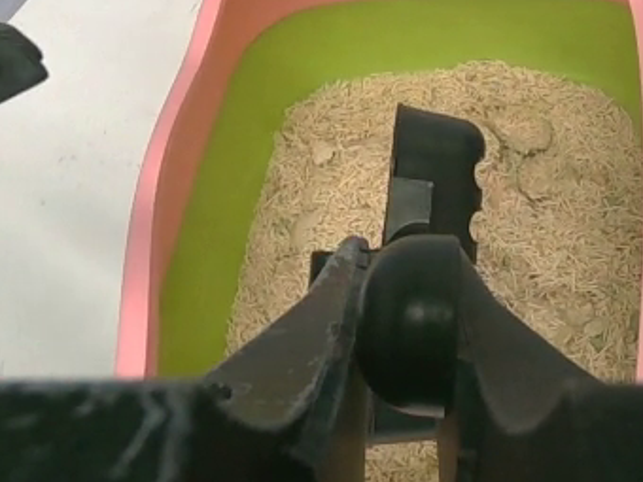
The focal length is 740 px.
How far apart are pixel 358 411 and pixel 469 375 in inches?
0.81

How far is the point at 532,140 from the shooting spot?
0.429 m

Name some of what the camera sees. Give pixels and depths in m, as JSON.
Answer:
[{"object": "litter", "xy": [560, 220], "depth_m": 0.408}]

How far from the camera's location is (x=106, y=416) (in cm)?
3.6

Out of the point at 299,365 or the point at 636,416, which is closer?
the point at 636,416

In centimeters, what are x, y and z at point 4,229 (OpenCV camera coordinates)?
(-22.9, -1.0, 56.7)

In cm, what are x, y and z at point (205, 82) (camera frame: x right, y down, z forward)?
(-6.1, -8.5, 39.5)

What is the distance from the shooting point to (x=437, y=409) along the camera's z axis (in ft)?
0.374

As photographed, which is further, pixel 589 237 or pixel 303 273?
pixel 303 273

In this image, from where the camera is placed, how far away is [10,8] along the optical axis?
2.331 feet

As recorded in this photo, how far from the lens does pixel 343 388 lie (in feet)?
0.270

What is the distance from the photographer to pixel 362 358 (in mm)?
106

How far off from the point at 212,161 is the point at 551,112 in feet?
0.684

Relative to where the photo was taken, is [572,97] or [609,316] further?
[572,97]

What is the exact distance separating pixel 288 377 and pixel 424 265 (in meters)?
0.040

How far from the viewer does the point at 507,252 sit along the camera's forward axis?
1.339ft

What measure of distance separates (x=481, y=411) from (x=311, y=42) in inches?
16.91

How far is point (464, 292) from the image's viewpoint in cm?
11.1
